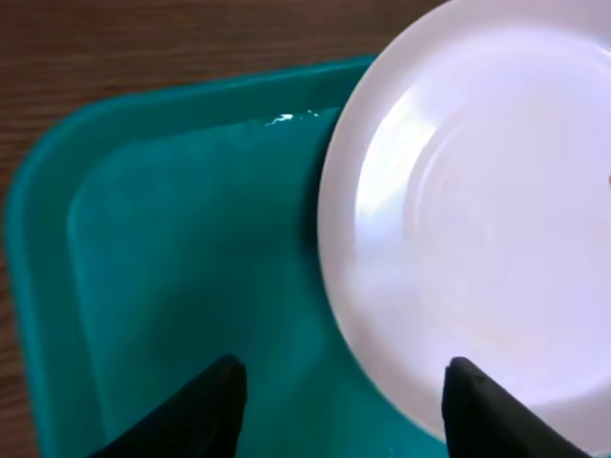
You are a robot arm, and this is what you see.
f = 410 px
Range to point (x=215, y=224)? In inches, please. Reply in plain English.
Point (x=215, y=224) sits 7.2 in from the camera.
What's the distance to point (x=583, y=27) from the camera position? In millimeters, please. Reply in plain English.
Point (x=583, y=27) lies at roughly 163 mm from the camera.
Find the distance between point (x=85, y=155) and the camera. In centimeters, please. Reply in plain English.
Point (x=85, y=155) appears at a camera distance of 18.0 cm.
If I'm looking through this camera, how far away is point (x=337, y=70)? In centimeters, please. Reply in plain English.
In camera coordinates, point (x=337, y=70) has a depth of 17.5 cm.
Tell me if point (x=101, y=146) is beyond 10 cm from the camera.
Yes.
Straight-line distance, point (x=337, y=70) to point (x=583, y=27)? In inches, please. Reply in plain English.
The distance separating point (x=337, y=70) and point (x=583, y=27) is roughly 4.1 in.
